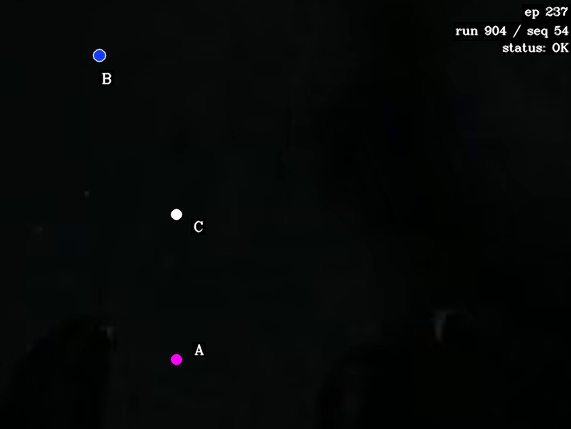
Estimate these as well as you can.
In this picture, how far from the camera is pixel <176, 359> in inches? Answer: 24.7
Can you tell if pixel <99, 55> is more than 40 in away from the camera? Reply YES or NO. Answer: NO
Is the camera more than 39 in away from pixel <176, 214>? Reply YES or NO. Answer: NO
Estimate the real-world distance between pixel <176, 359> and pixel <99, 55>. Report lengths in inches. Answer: 9.5
